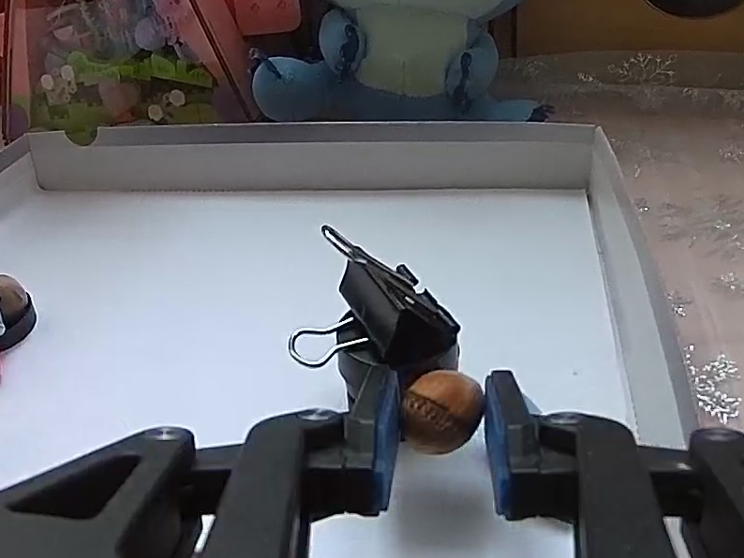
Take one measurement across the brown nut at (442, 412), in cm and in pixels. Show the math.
Real size ~ 1.7 cm
Opposite edges: (442, 369), (442, 454)
Apparent size = 454 - 369 = 85 px
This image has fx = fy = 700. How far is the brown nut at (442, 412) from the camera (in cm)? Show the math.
Depth = focal length * real size / apparent size = 700 * 1.7 / 85 = 14.0 cm
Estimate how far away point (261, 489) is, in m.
0.073
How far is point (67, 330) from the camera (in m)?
0.234
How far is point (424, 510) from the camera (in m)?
0.169
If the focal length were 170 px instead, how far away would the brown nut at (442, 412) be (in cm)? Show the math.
Depth = focal length * real size / apparent size = 170 * 1.7 / 85 = 3.4 cm
